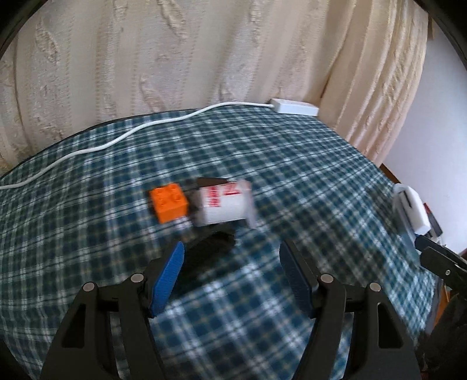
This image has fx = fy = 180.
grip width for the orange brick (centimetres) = 3.5
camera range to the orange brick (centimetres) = 16.6
